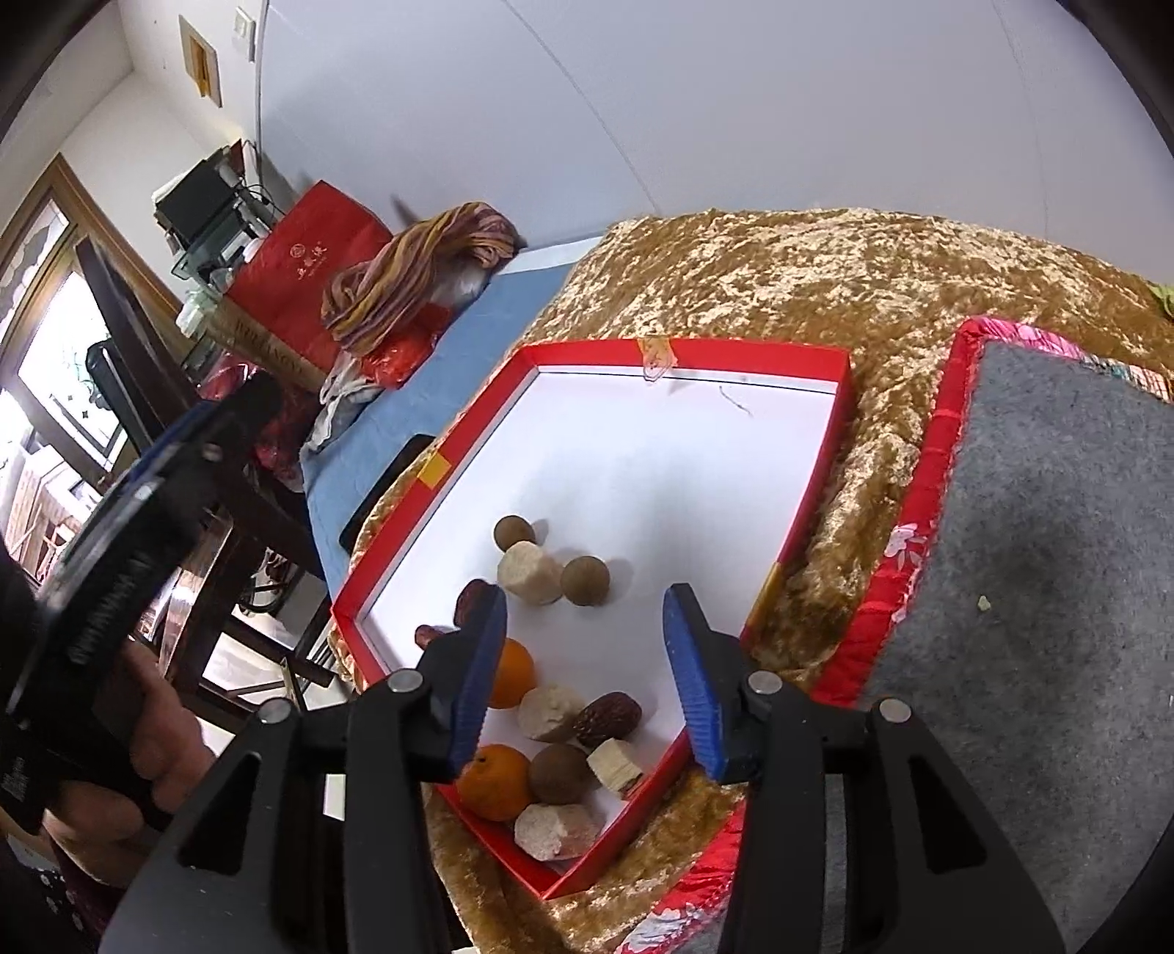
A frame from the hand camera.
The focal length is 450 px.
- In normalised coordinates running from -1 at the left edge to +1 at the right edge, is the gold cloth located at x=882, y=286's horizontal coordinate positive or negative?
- Positive
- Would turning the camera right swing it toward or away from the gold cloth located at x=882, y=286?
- Toward
